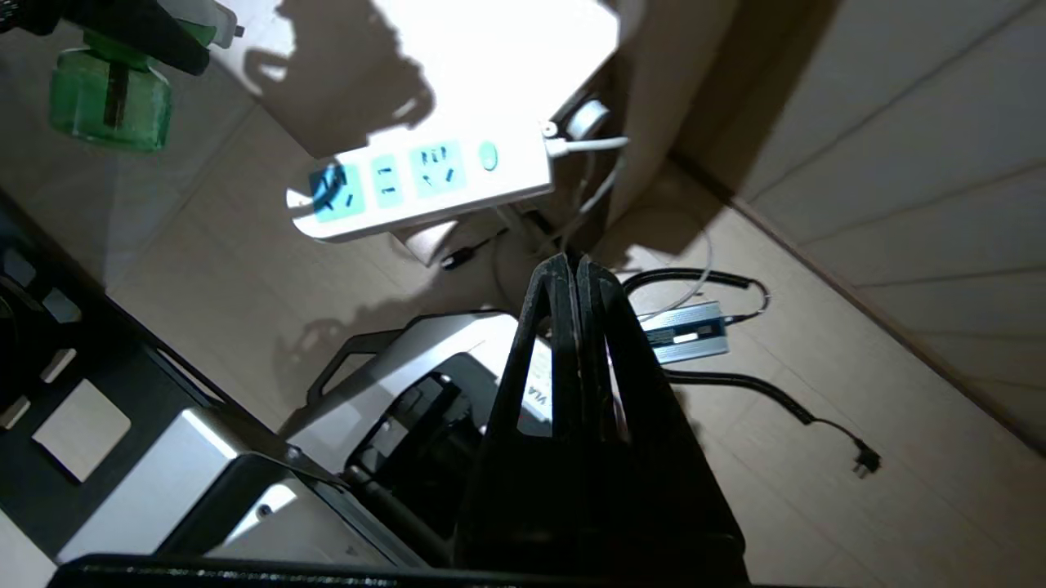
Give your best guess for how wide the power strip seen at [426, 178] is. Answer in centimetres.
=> I'd put it at 5.4cm.
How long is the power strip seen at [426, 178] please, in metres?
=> 0.162m.
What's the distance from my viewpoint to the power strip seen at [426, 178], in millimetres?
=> 319mm, roughly.
